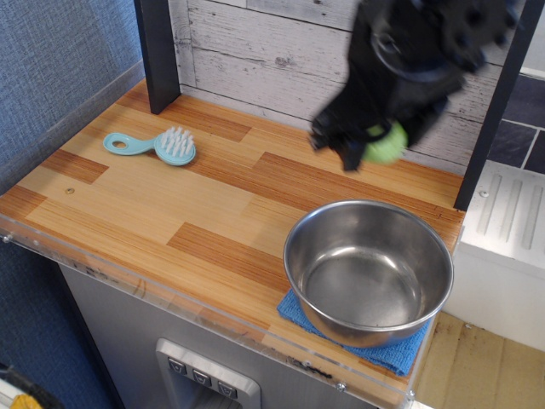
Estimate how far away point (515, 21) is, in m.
0.22
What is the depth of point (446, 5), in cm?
21.3
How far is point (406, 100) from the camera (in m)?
0.28
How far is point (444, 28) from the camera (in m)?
0.22
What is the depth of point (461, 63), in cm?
29.7
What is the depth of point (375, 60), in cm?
26.8
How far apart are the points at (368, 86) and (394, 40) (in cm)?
4.4
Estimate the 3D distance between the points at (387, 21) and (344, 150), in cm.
8.1
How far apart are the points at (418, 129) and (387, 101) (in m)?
0.07
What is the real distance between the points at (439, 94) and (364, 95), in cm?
5.1
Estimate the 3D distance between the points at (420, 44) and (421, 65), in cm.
1.5
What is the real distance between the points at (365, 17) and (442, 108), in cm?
8.1
